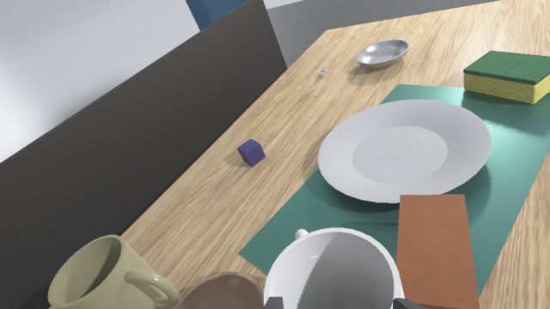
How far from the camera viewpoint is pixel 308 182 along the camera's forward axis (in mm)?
413

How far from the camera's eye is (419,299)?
21.2cm

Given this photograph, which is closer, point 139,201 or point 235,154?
point 235,154

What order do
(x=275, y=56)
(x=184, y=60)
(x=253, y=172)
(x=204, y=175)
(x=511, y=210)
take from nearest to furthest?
(x=511, y=210) → (x=253, y=172) → (x=204, y=175) → (x=184, y=60) → (x=275, y=56)

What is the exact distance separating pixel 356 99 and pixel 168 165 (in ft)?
1.44

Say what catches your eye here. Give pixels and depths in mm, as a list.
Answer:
- nut (322,73): 642 mm
- sponge (510,75): 384 mm
- bowl (382,53): 620 mm
- cube (251,152): 475 mm
- block (436,252): 233 mm
- plate (404,150): 390 mm

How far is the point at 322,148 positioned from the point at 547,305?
26.5 cm

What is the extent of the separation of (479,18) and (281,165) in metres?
0.48

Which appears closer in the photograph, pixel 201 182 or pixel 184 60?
pixel 201 182

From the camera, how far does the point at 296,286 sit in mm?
209

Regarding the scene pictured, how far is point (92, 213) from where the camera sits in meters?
0.60

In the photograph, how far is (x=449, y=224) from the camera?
0.25 metres

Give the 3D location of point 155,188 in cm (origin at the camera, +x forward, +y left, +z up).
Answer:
(70.6, 26.3, -7.5)

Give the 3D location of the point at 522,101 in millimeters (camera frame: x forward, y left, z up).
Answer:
(385, -299, 64)

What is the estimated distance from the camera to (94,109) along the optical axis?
59.1 cm

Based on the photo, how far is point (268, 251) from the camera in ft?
1.14

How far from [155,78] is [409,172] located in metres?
0.55

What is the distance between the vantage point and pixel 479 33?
0.56 meters
